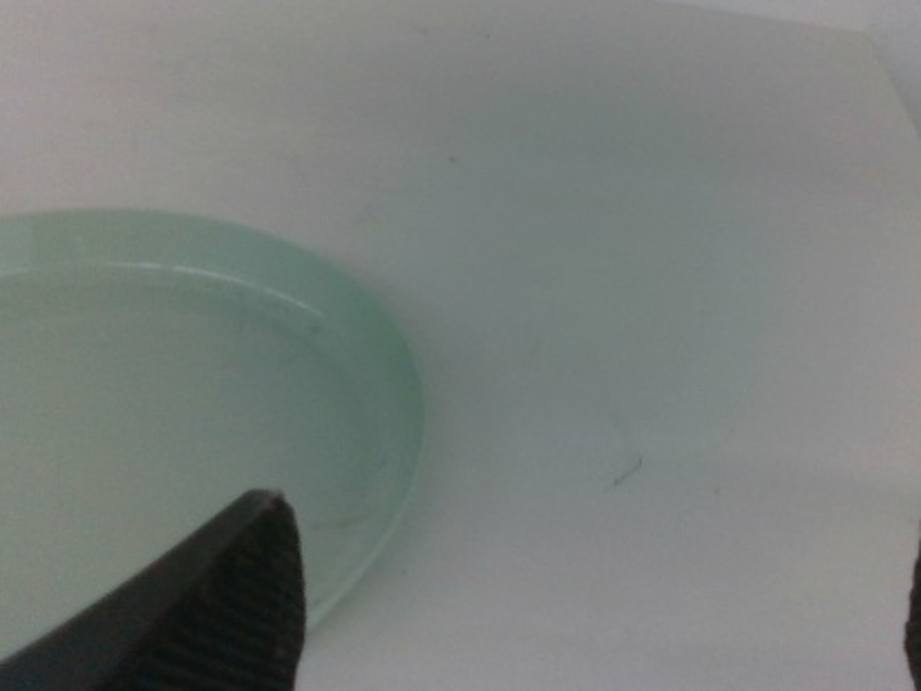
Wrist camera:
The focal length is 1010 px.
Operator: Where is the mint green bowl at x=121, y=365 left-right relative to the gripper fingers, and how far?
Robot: 0.138 m to the left
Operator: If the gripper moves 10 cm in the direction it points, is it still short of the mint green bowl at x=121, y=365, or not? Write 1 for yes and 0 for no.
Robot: 1
